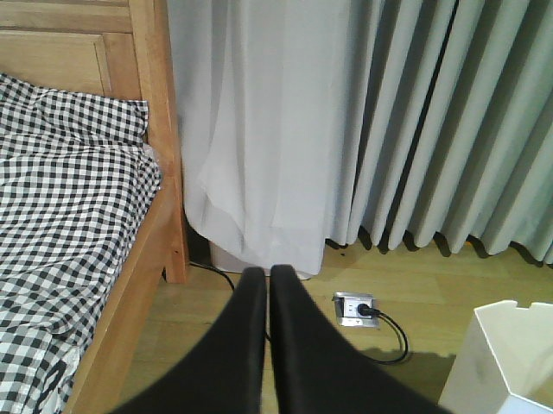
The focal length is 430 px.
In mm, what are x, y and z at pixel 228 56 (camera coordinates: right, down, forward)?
(-93, -318, 1027)

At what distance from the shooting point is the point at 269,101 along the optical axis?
1.050 m

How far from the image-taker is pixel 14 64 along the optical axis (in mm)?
957

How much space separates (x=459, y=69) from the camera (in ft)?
3.666

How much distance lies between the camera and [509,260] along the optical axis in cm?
149.8

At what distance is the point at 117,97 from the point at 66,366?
623mm

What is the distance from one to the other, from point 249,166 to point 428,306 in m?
0.707

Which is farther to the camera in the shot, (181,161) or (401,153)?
(401,153)

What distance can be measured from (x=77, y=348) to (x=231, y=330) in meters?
0.618

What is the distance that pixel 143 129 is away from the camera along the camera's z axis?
100.9 cm

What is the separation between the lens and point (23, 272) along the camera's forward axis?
637 millimetres

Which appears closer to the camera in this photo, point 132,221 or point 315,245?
point 132,221

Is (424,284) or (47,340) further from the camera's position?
(424,284)

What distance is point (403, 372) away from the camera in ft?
3.696

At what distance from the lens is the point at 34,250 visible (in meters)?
0.683

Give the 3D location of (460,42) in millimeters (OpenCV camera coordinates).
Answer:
(473, -361, 1062)

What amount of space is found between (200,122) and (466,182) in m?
0.845

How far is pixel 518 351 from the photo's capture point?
76.8 cm

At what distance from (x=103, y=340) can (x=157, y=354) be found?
454 mm

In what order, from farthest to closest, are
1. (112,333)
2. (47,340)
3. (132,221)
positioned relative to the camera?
(132,221), (112,333), (47,340)

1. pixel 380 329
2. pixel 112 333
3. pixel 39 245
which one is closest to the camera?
pixel 39 245

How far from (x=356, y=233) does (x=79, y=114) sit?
0.924 metres

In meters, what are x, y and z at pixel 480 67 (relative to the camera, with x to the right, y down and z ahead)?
(0.550, -0.315, 1.117)
